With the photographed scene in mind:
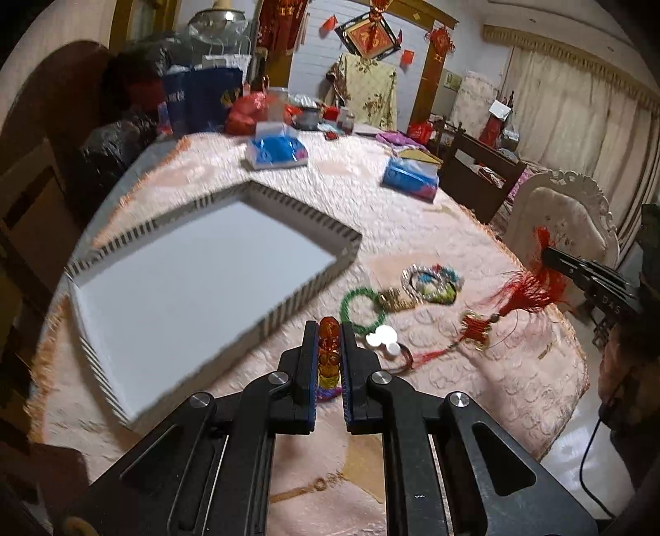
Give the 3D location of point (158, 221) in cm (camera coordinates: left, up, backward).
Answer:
(23.2, 6.7, -29.0)

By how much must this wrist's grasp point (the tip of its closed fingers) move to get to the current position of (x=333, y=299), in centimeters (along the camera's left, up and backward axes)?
(-0.9, 0.1, -15.5)

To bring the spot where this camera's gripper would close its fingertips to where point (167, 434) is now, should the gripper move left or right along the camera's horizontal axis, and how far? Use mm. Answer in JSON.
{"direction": "left", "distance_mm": 43}

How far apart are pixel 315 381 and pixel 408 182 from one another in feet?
1.833

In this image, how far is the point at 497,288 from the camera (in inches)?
13.95

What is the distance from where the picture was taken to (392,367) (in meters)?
0.230

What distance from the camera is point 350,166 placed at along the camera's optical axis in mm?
622

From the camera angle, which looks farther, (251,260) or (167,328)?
(251,260)

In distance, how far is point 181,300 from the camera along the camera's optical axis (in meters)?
0.242

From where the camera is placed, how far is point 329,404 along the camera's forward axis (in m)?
0.197

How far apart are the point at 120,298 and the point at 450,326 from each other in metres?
0.396

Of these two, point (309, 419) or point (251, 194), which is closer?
point (309, 419)

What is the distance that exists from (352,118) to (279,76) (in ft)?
6.511

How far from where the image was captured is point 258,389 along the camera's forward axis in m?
0.071

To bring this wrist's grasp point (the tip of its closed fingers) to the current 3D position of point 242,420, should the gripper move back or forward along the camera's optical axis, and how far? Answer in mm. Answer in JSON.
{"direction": "back", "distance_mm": 73}

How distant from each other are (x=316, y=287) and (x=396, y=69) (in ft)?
11.508

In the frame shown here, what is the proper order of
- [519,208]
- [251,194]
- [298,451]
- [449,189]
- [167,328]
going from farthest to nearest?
[449,189], [519,208], [251,194], [167,328], [298,451]

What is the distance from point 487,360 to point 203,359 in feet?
1.020

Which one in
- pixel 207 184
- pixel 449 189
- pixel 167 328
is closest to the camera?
pixel 167 328

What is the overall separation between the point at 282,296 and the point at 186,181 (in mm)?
362

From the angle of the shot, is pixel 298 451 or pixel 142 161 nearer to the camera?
pixel 298 451

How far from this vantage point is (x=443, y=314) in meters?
0.294

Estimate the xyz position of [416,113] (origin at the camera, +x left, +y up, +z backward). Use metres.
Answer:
(-1.298, 2.242, -2.976)

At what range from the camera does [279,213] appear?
38.5 cm

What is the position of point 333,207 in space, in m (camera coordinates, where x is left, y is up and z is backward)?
(-0.012, 0.110, -0.440)

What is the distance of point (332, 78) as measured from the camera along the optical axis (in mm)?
2275

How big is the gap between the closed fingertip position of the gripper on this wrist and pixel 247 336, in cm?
9.7
